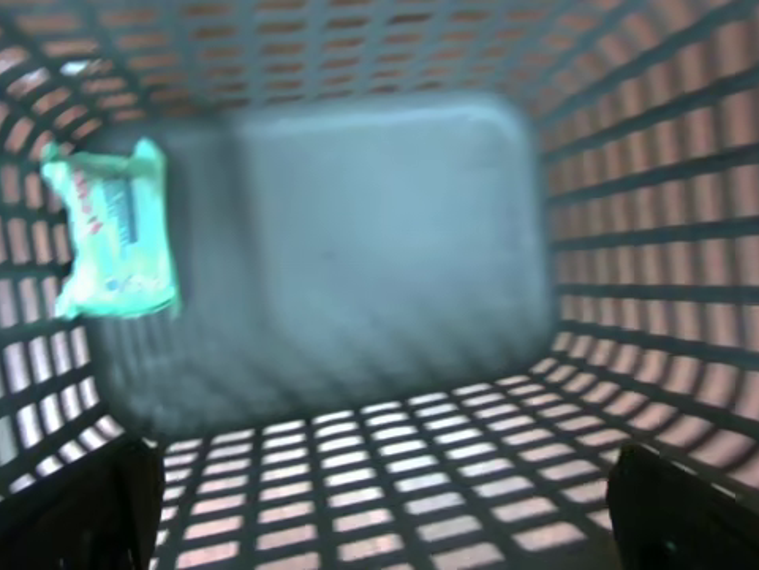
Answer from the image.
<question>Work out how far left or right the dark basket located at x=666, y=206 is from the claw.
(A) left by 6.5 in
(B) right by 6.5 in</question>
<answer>(B)</answer>
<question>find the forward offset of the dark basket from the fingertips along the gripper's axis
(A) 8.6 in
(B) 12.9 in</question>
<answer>(A)</answer>
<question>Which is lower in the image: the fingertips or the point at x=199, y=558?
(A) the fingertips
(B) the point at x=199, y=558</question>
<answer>(B)</answer>
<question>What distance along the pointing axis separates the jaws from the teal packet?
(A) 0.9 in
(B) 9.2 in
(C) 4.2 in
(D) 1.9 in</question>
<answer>(B)</answer>
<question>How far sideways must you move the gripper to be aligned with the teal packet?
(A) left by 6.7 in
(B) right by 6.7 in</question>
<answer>(A)</answer>
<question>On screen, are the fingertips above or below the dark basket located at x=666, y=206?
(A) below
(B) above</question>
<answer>(A)</answer>
